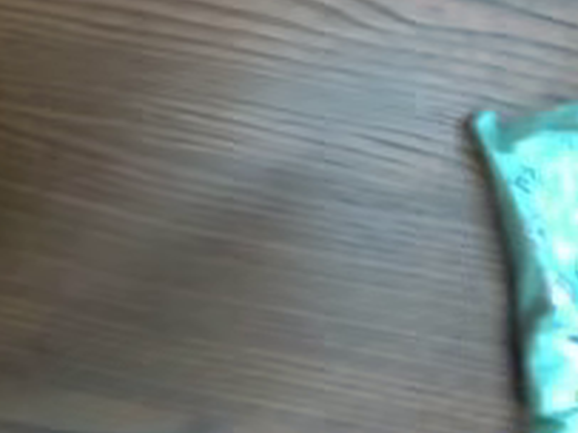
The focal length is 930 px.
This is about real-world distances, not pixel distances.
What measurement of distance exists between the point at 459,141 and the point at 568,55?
0.05m

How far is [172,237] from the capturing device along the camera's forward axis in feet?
1.07

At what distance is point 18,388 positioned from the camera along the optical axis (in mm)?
327

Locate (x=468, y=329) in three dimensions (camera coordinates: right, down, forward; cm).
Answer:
(6.3, 3.9, 33.6)

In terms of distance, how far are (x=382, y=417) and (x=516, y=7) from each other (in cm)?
15.3

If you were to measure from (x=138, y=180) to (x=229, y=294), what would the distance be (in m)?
0.05

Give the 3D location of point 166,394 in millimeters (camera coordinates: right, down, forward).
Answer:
(-44, 62, 331)

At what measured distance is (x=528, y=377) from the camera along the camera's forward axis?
1.058 feet

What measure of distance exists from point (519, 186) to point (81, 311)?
0.512ft

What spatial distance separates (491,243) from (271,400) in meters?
0.10

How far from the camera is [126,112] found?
0.32 metres

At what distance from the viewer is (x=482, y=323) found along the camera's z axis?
337 millimetres

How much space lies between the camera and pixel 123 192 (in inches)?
12.73

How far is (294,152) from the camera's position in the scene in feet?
1.07

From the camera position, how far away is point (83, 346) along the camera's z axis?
327 millimetres

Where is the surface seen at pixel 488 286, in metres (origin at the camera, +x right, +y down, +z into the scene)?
(0.070, 0.024, 0.336)

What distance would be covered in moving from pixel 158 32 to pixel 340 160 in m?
0.08

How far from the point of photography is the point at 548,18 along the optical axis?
32.9 centimetres
